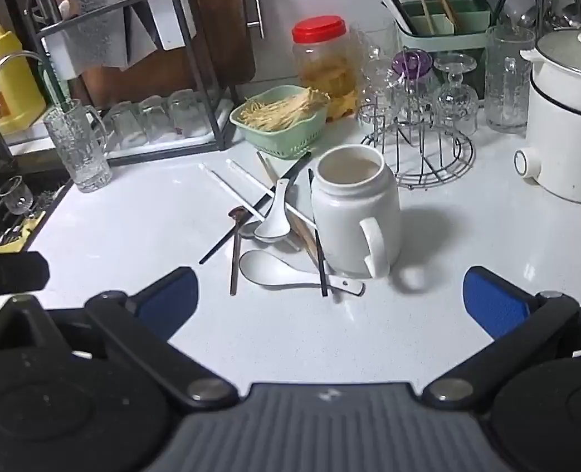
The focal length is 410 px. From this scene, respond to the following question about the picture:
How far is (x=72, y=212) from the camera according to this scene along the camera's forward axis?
0.652 metres

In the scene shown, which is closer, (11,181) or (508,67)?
(508,67)

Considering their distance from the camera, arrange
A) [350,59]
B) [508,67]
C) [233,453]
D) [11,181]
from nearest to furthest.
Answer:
[233,453] → [508,67] → [350,59] → [11,181]

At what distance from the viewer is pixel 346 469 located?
1.75 inches

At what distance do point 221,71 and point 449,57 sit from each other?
0.387 metres

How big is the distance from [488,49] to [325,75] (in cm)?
26.8

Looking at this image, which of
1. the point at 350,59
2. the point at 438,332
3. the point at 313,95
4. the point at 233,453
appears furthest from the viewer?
the point at 350,59

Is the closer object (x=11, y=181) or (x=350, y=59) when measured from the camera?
(x=350, y=59)

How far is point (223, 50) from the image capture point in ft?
2.139

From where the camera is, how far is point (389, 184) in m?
0.372

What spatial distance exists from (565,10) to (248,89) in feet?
2.016

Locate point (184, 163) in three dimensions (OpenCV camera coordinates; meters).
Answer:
(-0.183, -0.119, 0.682)

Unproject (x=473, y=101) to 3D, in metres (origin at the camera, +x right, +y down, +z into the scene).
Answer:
(0.248, -0.177, 0.496)

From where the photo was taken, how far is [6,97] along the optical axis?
2.748ft

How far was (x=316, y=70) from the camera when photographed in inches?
25.03

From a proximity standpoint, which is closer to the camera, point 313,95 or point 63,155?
point 313,95

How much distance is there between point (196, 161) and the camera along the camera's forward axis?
2.236 ft

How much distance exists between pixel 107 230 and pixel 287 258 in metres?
0.302

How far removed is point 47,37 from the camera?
0.560m

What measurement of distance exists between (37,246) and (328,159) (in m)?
0.518

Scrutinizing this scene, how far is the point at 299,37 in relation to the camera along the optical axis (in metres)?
0.607

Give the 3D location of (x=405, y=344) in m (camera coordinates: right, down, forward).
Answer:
(0.105, 0.104, 0.367)

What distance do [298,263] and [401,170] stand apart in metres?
0.205
